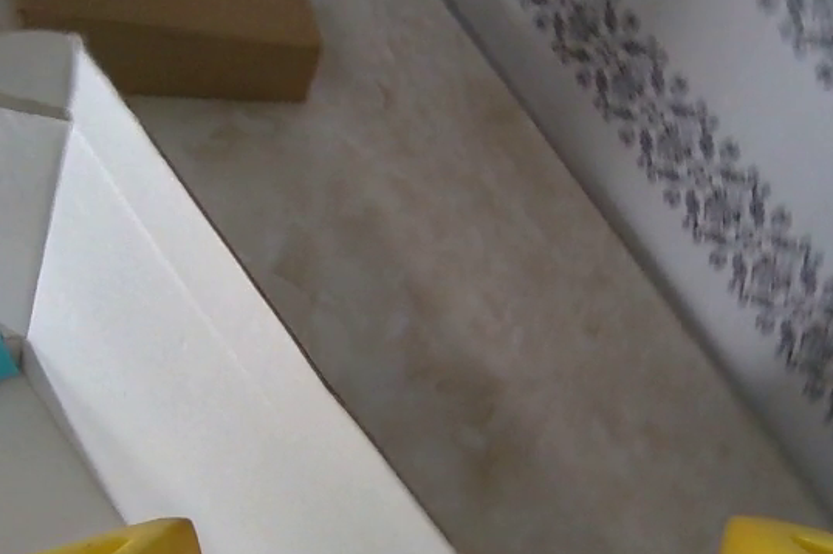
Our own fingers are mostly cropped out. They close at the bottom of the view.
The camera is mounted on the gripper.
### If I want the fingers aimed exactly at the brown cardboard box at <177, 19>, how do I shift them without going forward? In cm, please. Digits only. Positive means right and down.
(-15.2, -7.7)

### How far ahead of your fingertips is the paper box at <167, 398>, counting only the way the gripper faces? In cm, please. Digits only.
9.6

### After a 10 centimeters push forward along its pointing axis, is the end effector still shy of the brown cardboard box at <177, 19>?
yes

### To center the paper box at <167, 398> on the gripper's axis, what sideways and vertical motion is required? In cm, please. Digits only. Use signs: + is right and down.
(-9.3, 3.4)

